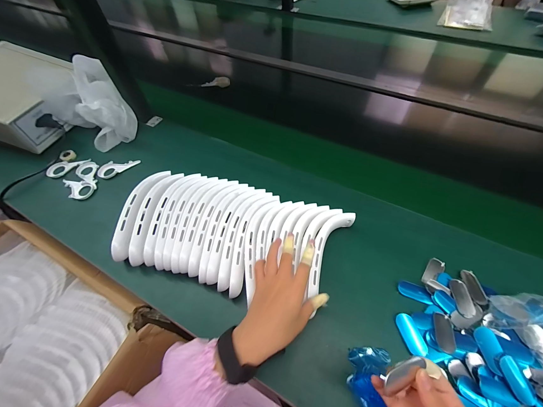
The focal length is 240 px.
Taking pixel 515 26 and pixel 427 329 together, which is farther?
pixel 515 26

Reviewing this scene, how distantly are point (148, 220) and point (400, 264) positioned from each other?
0.46 m

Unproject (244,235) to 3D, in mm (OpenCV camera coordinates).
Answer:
(-47, 58, 427)

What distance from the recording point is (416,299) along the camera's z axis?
1.304 feet

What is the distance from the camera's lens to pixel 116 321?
0.43 metres

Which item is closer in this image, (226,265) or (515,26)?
(226,265)

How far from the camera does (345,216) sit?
0.44m

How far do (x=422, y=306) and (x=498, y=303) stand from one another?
0.10m

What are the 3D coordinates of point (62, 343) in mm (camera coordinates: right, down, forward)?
(-341, 230, 403)

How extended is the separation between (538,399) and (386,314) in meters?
0.20

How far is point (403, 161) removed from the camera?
5.841 ft

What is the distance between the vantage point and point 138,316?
395 millimetres

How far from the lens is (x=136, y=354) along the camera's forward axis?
376 millimetres

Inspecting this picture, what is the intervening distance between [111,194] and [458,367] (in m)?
0.72

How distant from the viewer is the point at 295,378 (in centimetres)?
38.0

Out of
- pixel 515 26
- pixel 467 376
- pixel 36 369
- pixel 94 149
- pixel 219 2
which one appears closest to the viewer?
pixel 467 376

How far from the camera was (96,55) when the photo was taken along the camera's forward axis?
567 millimetres

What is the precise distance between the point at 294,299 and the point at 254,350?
0.243 feet

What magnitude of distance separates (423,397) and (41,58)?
1.02 metres

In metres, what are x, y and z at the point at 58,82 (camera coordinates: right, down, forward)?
(-0.554, -0.315, 0.642)

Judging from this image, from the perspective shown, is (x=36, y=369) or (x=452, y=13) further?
(x=452, y=13)

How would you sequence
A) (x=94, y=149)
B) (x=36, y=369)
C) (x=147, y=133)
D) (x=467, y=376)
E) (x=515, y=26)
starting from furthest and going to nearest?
1. (x=515, y=26)
2. (x=147, y=133)
3. (x=94, y=149)
4. (x=36, y=369)
5. (x=467, y=376)

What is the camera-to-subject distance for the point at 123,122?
0.64 meters
